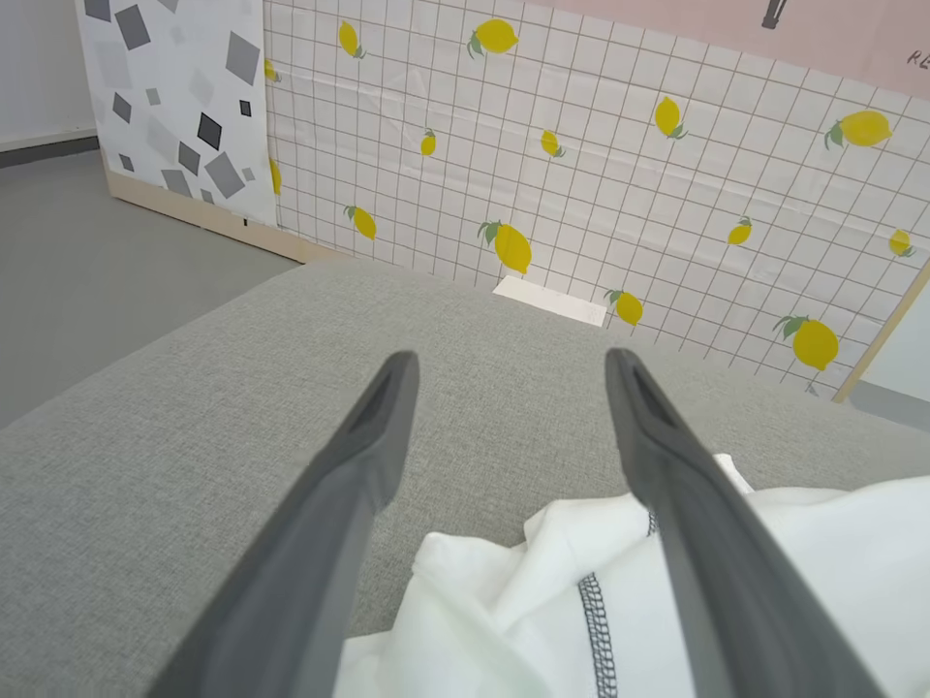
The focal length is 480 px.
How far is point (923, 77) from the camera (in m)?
0.625
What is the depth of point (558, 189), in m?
0.860
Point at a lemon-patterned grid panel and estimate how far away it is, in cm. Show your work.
Pixel: (602, 164)
Opposite edges: (264, 84), (925, 262)
Span in the image = √((925 − 264)² + (262 − 84)²) = 685 px
True span ≈ 121.3 cm
Depth = focal length × true span ÷ span in the image = 480 × 121.3 ÷ 685 = 85.0 cm
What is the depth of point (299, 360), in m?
0.328
